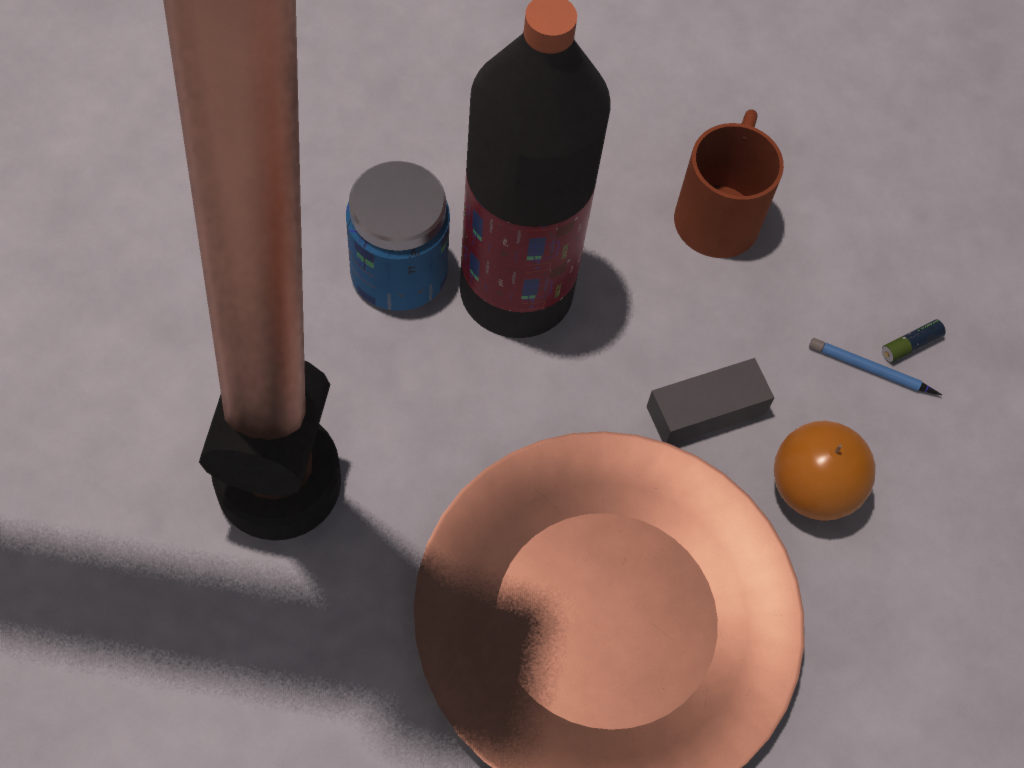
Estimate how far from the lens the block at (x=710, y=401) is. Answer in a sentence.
In camera coordinates, the block at (x=710, y=401) has a depth of 1.039 m.
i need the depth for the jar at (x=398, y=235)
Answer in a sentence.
The distance between the lens and the jar at (x=398, y=235) is 1.001 m.
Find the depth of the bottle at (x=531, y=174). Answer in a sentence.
Along the camera's viewing axis, the bottle at (x=531, y=174) is 0.893 m out.
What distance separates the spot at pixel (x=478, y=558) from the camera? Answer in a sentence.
The distance from the camera to the spot at pixel (x=478, y=558) is 0.993 m.
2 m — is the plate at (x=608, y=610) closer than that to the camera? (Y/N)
Y
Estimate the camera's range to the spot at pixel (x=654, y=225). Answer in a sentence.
The z-distance from the camera to the spot at pixel (x=654, y=225) is 1.137 m.
